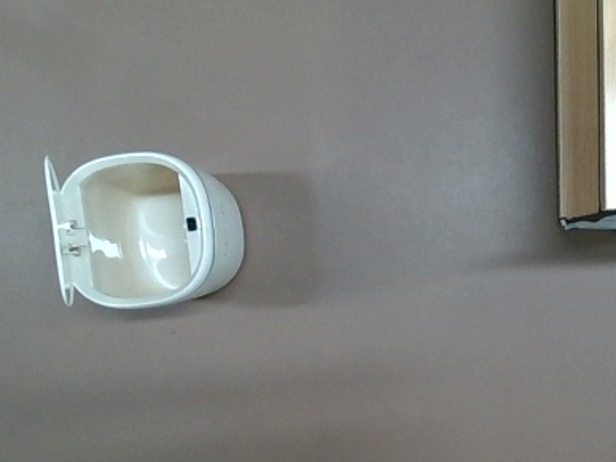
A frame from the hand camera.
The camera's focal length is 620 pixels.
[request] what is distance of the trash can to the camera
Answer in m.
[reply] 0.575 meters.
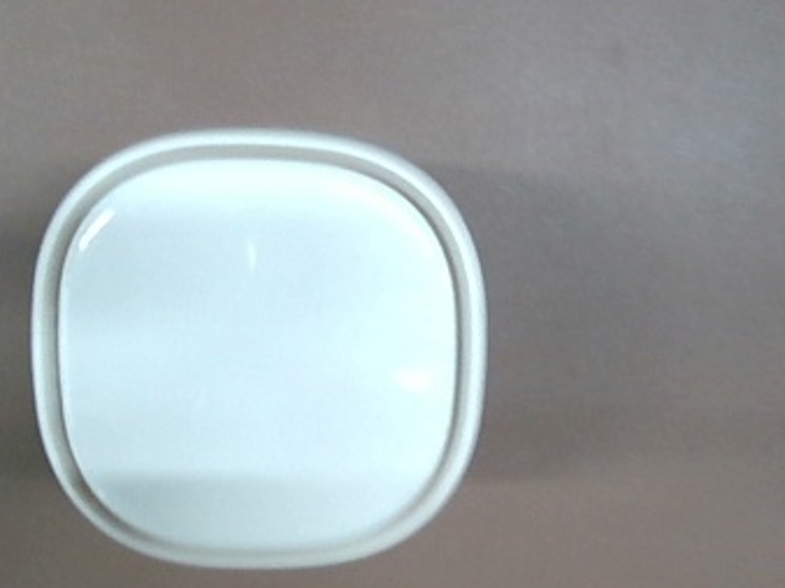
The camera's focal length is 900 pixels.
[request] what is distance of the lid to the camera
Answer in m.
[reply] 0.258 meters.
